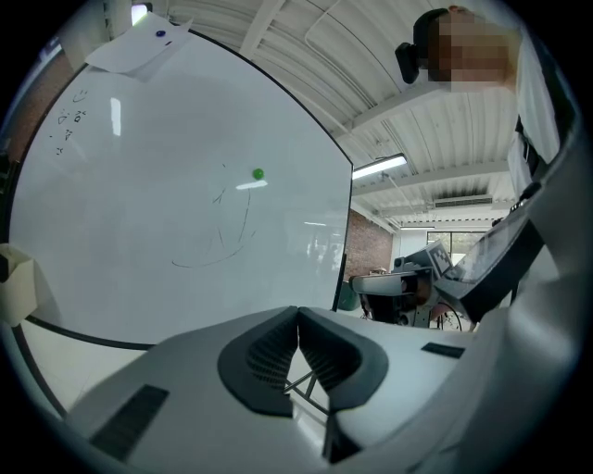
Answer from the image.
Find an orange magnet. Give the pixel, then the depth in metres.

I can't tell, because I don't see any orange magnet.

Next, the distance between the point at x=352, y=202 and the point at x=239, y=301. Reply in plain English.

In the real scene, the point at x=352, y=202 and the point at x=239, y=301 are separated by 4.057 m, point to point.

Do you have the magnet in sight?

yes

